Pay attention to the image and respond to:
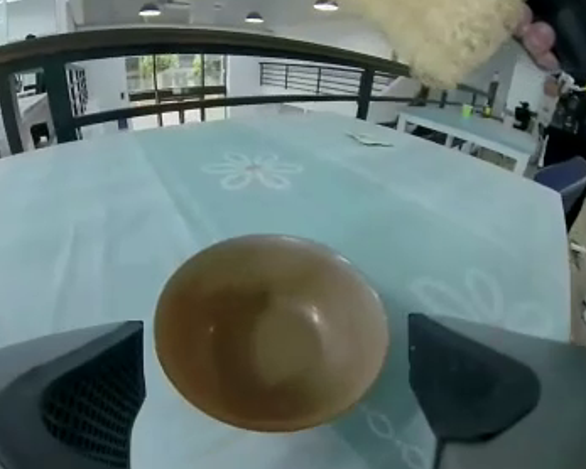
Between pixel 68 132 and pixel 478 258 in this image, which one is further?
pixel 68 132

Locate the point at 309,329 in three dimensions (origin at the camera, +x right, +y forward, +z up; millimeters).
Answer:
(11, 164, -63)

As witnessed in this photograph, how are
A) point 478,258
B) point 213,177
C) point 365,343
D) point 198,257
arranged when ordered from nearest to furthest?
point 365,343
point 198,257
point 478,258
point 213,177

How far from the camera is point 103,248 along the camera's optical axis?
21.6 centimetres

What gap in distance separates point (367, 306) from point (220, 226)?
0.178 metres

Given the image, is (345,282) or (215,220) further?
(215,220)

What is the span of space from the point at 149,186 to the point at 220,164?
4.94 inches

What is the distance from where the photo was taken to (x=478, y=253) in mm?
268

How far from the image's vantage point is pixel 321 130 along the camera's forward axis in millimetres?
652

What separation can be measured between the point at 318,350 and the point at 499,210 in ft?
1.357

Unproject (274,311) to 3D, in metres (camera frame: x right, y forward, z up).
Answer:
(-0.012, 0.171, -0.052)

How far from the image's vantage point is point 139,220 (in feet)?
0.854

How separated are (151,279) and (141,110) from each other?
0.724 metres

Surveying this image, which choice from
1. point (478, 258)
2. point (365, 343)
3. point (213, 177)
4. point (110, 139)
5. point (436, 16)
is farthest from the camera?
point (110, 139)

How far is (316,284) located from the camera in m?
0.172

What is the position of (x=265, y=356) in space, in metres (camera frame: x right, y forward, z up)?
(-0.016, 0.150, -0.075)

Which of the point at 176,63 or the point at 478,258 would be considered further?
the point at 176,63

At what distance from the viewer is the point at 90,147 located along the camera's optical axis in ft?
1.389

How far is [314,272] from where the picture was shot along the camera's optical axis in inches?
6.80

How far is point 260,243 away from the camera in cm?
17.5

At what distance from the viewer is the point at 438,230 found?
0.302 meters

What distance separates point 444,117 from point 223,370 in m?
1.901

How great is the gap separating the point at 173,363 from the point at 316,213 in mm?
231
